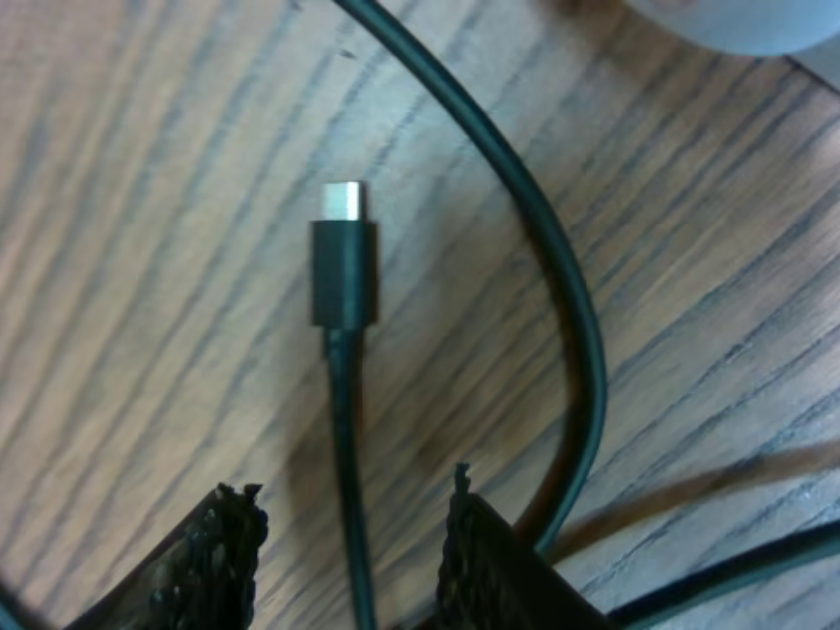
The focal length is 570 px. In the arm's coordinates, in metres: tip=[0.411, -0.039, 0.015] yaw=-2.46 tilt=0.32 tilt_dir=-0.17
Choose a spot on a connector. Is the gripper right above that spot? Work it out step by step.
Connector: at (345, 235)
Where the gripper would land: (381, 461)
Offset right in the image ≈ -0.007 m
Offset up in the image ≈ 0.045 m
Image right, in the arm's axes = (cos(yaw), sin(yaw)) = (cos(-2.46), sin(-2.46)) = (-0.777, -0.630)
Image up, in the arm's axes = (-sin(yaw), cos(yaw)) = (0.630, -0.777)
Move = offset right × image right + offset up × image up = -0.007 × (-0.777, -0.630) + 0.045 × (0.630, -0.777) = (0.034, -0.031) m
Goal = tip + move = (0.411, -0.039) + (0.034, -0.031) = (0.445, -0.070) m
Distance to move = √(0.034² + (-0.031)²) = 0.046 m
Lined up (within 0.02 m)? 0.046 ≥ 0.02, so no
